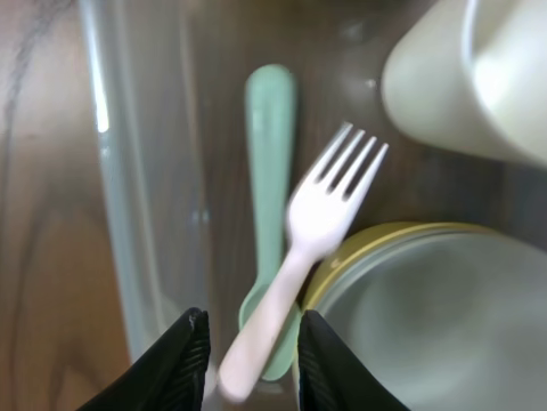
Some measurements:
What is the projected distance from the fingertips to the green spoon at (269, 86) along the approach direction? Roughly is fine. 12cm.
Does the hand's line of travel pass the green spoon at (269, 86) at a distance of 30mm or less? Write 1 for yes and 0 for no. 0
